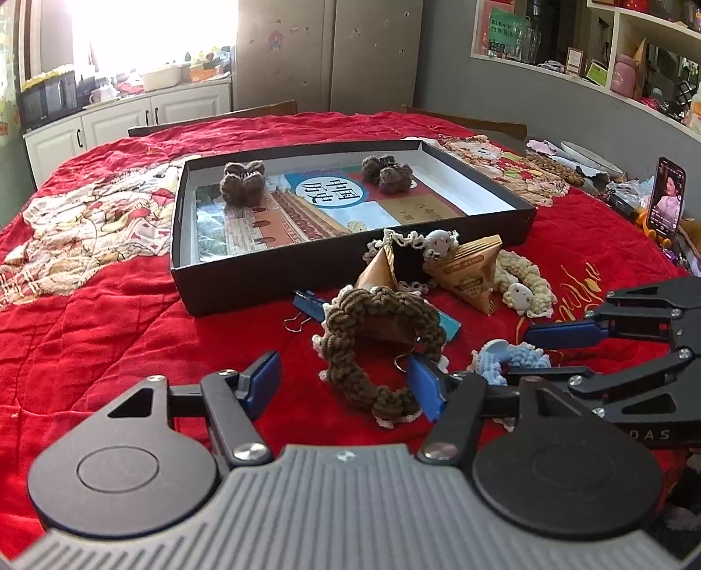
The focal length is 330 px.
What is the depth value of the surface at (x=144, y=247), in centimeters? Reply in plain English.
Looking through the camera, the surface at (x=144, y=247) is about 25.5 centimeters away.
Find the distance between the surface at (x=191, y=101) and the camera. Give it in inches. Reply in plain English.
In this image, the depth of the surface at (x=191, y=101) is roughly 56.8 inches.
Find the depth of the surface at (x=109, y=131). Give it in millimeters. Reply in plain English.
Along the camera's viewing axis, the surface at (x=109, y=131) is 1319 millimeters out.
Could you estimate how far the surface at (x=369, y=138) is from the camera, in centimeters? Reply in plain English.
From the lens, the surface at (x=369, y=138) is about 54.6 centimeters away.
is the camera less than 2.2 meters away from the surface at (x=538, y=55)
yes
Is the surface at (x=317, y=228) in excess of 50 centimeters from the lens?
no
